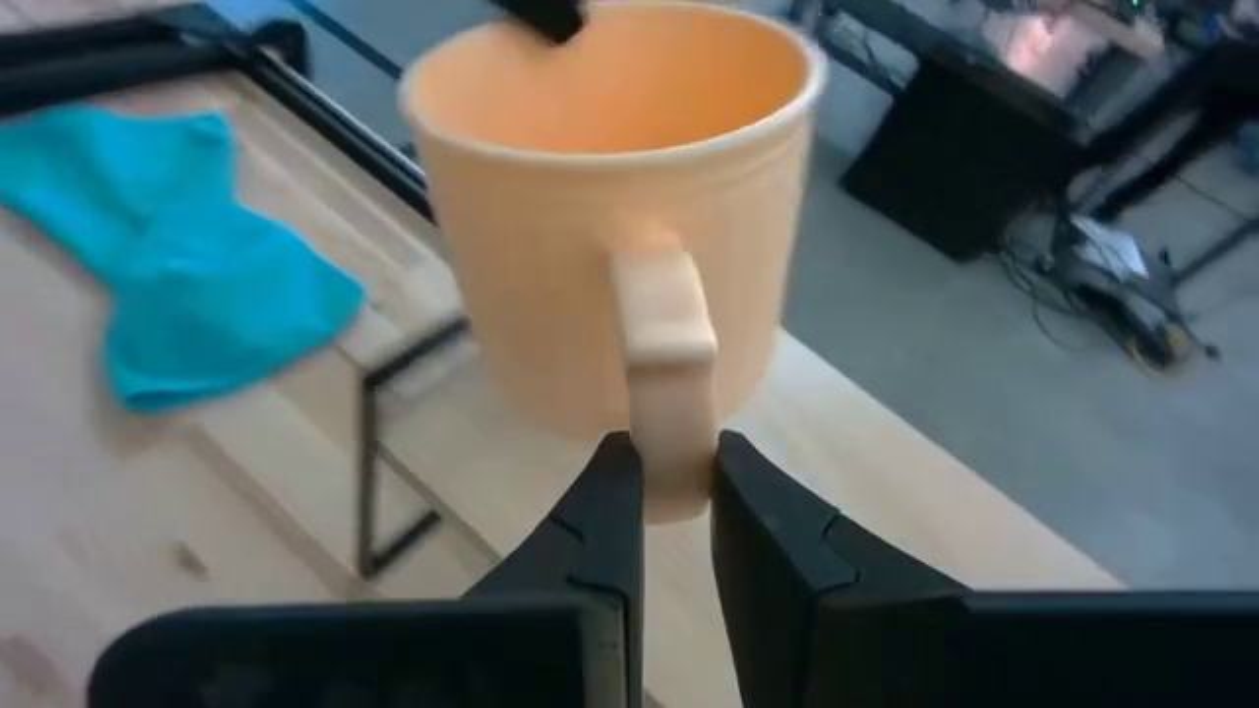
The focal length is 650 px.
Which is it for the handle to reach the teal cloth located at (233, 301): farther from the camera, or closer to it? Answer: farther
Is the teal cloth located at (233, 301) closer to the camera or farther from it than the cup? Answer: farther
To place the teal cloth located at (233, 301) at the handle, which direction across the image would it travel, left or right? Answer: right
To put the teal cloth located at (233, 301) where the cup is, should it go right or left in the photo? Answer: right
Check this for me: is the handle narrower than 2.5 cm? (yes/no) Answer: yes
